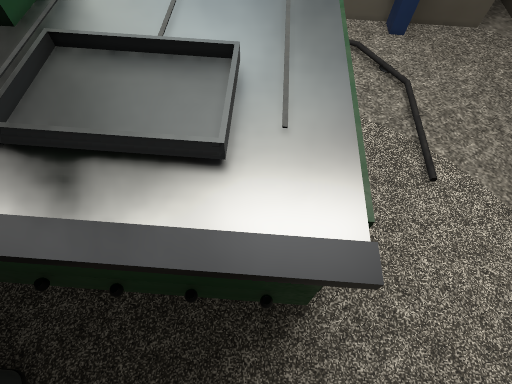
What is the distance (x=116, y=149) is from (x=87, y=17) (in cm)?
66.1

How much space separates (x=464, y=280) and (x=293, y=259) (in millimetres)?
1295

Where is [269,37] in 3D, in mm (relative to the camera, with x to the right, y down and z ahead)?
(47, -538, 1100)

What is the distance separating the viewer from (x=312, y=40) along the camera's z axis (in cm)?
109.9

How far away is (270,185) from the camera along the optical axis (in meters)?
0.782

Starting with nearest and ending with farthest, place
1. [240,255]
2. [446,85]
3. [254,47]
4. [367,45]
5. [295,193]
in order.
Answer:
[240,255] → [295,193] → [254,47] → [446,85] → [367,45]

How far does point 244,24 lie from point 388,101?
137.0 cm

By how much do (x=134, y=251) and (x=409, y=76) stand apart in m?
2.327

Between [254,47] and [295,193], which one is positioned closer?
[295,193]

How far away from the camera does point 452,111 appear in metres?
2.104

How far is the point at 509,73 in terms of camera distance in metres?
2.329

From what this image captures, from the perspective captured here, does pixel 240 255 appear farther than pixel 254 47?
No

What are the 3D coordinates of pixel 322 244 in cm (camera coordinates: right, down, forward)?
(13.9, 11.0, 66.2)

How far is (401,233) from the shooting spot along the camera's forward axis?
1.627 metres

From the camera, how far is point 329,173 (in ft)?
2.645

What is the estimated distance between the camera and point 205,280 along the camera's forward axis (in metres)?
1.124

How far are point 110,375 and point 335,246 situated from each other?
1144 millimetres

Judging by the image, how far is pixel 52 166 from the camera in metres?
0.792

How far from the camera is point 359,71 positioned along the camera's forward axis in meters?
2.290

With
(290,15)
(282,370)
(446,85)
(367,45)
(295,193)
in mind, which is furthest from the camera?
(367,45)

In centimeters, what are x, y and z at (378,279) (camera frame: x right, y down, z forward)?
(24.3, 17.4, 62.7)

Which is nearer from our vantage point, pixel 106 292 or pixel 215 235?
pixel 215 235

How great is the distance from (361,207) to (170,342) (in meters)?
1.031
